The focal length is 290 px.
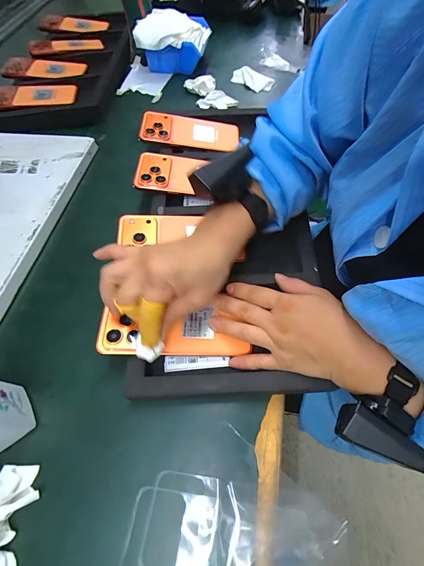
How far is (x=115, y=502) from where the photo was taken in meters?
0.292

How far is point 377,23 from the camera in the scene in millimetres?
208

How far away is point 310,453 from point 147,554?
2.448 ft

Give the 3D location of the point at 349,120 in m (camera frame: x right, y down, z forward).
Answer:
(0.131, -0.153, 0.261)

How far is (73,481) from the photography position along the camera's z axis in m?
0.304

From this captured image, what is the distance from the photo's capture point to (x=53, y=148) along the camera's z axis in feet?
1.737

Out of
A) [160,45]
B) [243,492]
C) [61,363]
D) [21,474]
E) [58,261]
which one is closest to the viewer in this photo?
[243,492]

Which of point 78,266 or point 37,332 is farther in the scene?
point 78,266

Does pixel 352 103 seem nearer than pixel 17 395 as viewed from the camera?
Yes

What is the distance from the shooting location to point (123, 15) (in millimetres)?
855

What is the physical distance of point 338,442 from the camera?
48.4 centimetres

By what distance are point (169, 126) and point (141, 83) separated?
24.1cm

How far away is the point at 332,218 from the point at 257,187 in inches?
3.38

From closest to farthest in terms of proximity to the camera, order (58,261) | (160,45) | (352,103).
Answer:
(352,103)
(58,261)
(160,45)

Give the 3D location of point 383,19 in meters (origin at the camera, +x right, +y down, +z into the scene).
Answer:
(0.129, -0.196, 0.201)

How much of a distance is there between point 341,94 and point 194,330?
27.6 cm

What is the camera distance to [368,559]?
31.23 inches

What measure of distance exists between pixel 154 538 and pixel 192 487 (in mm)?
48

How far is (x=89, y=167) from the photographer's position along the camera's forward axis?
0.515m

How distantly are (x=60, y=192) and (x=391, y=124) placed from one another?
450 mm

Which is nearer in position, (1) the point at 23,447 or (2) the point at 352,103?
(2) the point at 352,103

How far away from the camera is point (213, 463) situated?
0.291 m

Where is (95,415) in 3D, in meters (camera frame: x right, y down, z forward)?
(-0.120, 0.140, 0.331)
